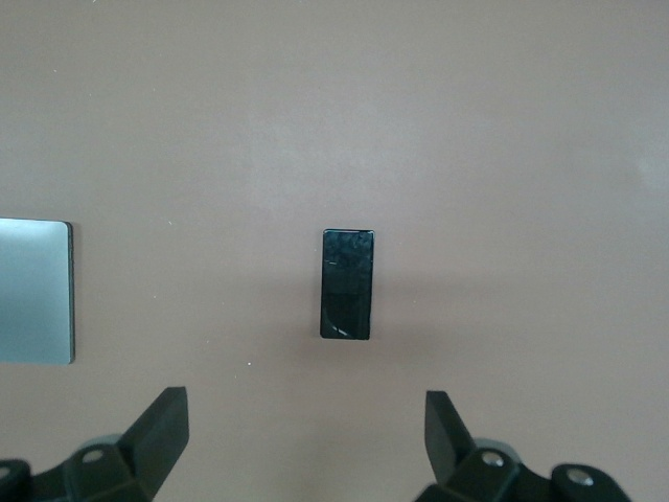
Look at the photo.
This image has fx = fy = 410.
What width must the gripper clear to close on the phone at (347, 248)?
(A) 4cm
(B) 7cm
(B) 7cm
What length does the phone at (347, 248) have?
(A) 25cm
(B) 16cm
(C) 6cm
(D) 10cm
(B) 16cm
How far is the phone at (347, 248) from where the picture was taken?
(A) 251cm
(B) 57cm
(C) 120cm
(B) 57cm
